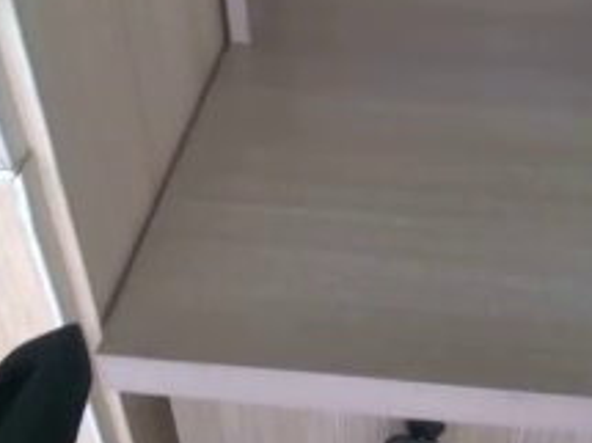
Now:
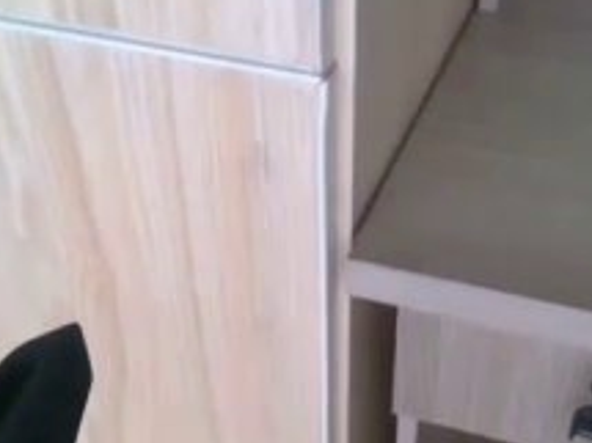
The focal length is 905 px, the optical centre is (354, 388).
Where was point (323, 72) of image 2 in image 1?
[14, 165]
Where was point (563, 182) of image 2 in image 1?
[329, 230]
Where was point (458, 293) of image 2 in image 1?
[223, 373]
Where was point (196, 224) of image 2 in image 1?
out of view
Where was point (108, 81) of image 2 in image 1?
out of view
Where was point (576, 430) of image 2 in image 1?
out of view
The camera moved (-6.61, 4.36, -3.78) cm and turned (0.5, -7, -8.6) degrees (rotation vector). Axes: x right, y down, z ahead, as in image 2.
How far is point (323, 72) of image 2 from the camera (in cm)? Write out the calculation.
Same point in image 1: (14, 165)
Lens distortion: small
Corrected for the turn = (14, 165) rotated by (-0.5, 7, 8.6) degrees = (170, 142)
Shift in x = 170 - 323 = -153 px
Pixels from centre = 170 - 354 = -184 px
Depth = (focal length · move right - pixels from centre · move ahead) / shift = (905 · (-6.61) - (-184) · (-3.78)) / (-153) = (-5982.05 - 695.52) / (-153) = -6677.57 / (-153) = 43.6 cm
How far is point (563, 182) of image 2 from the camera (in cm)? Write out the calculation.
Same point in image 1: (329, 230)
Lens distortion: small
Corrected for the turn = (329, 230) rotated by (-0.5, 7, 8.6) degrees = (463, 244)
Shift in x = 463 - 563 = -100 px
Pixels from centre = 463 - 354 = 109 px
Depth = (focal length · move right - pixels from centre · move ahead) / shift = (905 · (-6.61) - 109 · (-3.78)) / (-100) = (-5982.05 - (-412.02)) / (-100) = -5570.03 / (-100) = 55.7 cm
